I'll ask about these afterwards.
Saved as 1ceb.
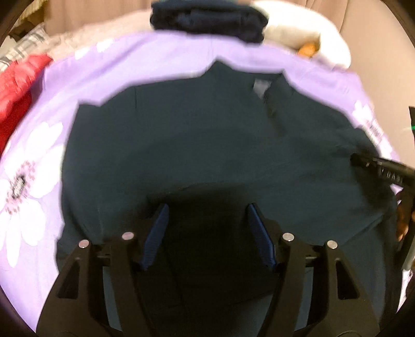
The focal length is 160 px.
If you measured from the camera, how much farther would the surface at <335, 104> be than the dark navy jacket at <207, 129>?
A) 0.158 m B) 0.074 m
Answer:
A
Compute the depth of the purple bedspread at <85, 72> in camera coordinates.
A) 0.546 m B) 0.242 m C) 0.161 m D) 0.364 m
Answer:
B
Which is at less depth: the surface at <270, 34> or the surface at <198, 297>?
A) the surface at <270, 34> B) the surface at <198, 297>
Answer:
B
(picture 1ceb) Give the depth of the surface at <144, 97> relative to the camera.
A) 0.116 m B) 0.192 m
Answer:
B
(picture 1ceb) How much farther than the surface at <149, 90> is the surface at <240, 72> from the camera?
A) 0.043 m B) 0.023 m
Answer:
A
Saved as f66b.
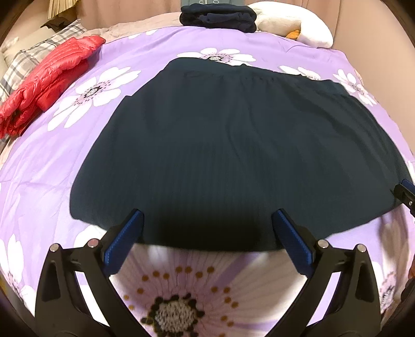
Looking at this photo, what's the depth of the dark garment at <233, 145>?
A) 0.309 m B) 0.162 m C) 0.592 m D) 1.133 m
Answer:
B
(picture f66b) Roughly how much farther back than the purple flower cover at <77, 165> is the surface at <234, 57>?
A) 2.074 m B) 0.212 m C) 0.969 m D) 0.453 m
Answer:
B
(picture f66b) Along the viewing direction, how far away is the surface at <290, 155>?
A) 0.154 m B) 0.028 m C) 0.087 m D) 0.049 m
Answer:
A
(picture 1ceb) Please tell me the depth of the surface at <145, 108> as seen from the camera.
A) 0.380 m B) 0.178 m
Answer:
B
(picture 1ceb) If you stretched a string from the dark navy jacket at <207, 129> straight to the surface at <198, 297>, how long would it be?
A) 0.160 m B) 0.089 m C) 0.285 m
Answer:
A
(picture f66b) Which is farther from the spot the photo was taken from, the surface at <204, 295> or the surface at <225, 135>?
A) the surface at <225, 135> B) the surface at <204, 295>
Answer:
A
